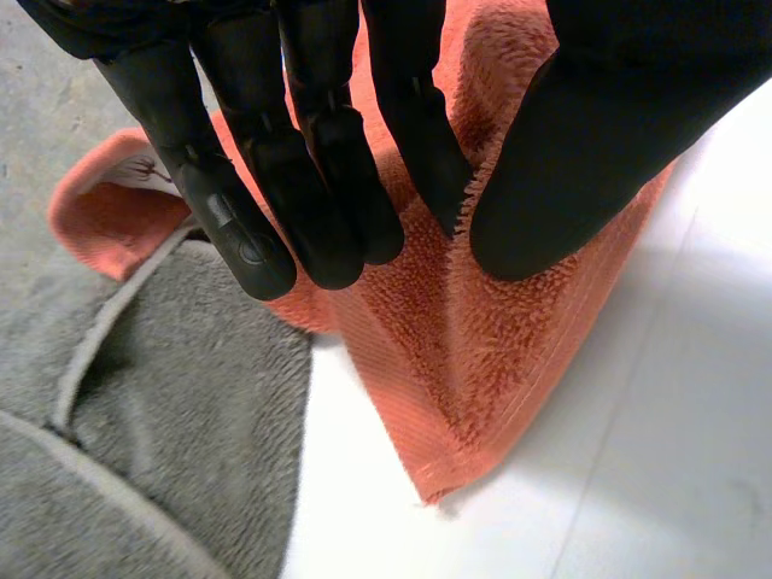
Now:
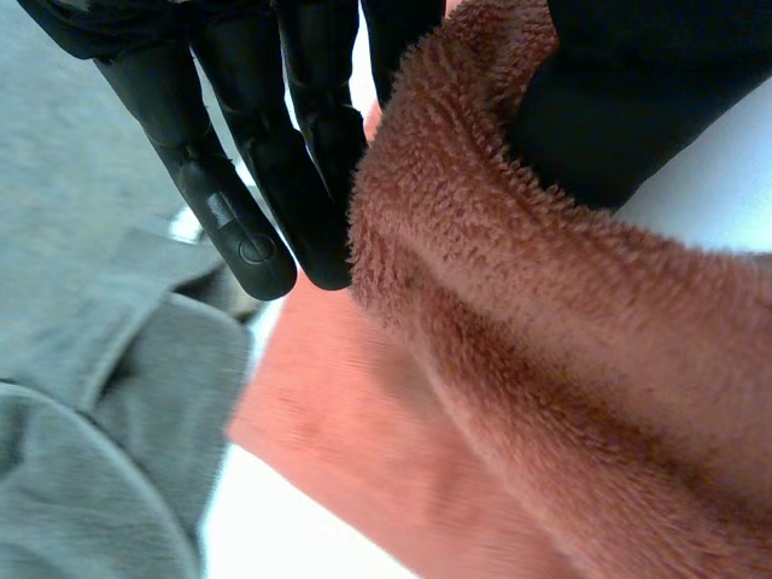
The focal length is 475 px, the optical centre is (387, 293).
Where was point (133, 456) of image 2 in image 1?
[141, 487]
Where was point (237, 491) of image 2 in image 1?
[343, 527]
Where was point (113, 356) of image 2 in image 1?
[102, 333]
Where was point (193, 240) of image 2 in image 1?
hidden
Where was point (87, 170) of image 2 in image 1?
[35, 136]
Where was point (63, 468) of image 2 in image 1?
[25, 519]
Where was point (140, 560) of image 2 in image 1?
out of view
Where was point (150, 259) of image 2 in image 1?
hidden
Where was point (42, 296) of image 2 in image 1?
out of view
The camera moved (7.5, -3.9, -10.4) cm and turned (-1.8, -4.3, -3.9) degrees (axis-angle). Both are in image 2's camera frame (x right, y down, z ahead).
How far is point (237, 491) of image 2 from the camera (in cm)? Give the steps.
Match in image 1: (343, 527)
Lens distortion: small
With the camera's turn undone = (343, 527) rotated by (1.8, 4.3, 3.9) degrees = (364, 505)
Parallax in x = 364 - 237 = 127 px
Pixels from centre = 364 - 387 = -23 px
Depth = (focal length × move right - pixels from centre × move ahead) / parallax = (475 × 7.5 - (-23) × (-10.4)) / 127 = (3562.5 - 239.2) / 127 = 3323.3 / 127 = 26.2 cm
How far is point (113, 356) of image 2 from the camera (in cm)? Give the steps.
Match in image 1: (102, 333)
Lens distortion: small
With the camera's turn undone = (102, 333) rotated by (1.8, 4.3, 3.9) degrees = (147, 299)
Parallax in y = 299 - 356 = -57 px
Pixels from centre = 299 - 293 = 6 px
Depth = (focal length × move down - pixels from centre × move ahead) / parallax = (475 × (-3.9) - 6 × (-10.4)) / (-57) = (-1852.5 - (-62.4)) / (-57) = -1790.1 / (-57) = 31.4 cm
